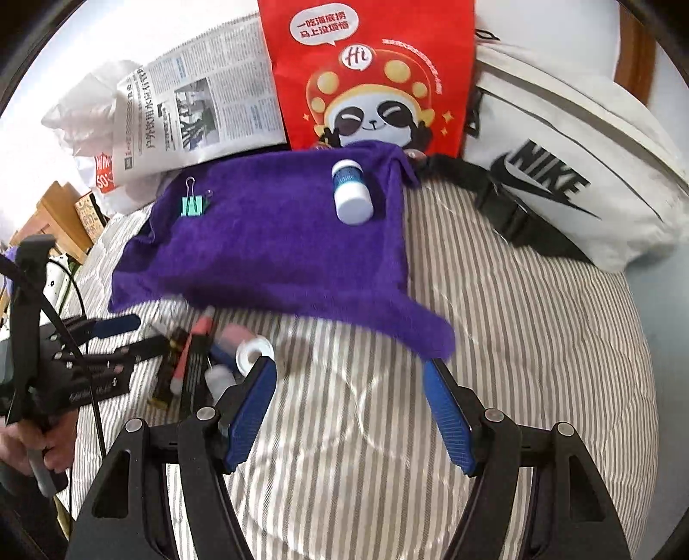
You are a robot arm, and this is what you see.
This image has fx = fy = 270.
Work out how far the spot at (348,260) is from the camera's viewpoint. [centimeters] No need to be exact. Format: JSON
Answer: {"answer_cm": 24}
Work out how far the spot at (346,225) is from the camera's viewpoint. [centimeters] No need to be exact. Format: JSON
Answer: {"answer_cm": 26}
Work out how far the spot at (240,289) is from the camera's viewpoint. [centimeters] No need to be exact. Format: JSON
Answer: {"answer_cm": 20}
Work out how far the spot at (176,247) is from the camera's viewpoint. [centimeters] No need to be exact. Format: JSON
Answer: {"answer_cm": 28}
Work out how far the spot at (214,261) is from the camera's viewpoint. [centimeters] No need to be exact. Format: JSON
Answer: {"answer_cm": 26}
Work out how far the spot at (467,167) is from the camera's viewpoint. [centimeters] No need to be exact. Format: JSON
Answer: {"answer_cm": 28}
